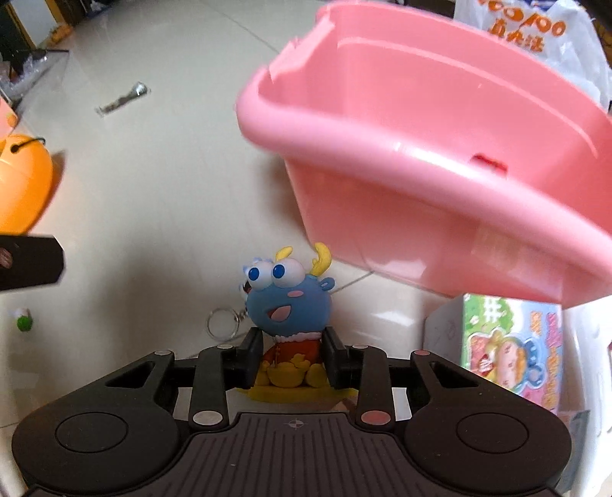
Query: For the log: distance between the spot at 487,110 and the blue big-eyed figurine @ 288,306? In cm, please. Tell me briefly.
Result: Between the spot at 487,110 and the blue big-eyed figurine @ 288,306, the distance is 24.7 centimetres.
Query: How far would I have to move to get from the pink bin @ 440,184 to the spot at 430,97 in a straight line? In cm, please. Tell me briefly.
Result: The spot at 430,97 lies at a distance from the pink bin @ 440,184 of about 18.5 centimetres.
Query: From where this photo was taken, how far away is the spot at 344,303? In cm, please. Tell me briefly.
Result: The camera sees the spot at 344,303 at a depth of 21.7 centimetres.
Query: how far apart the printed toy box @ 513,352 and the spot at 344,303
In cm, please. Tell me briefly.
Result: The distance from the printed toy box @ 513,352 to the spot at 344,303 is 13.0 centimetres.
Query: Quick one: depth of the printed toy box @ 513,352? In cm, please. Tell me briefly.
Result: The printed toy box @ 513,352 has a depth from the camera of 12.4 centimetres.
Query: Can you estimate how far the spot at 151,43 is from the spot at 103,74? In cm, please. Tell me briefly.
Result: Going straight from the spot at 103,74 to the spot at 151,43 covers 14.6 centimetres.
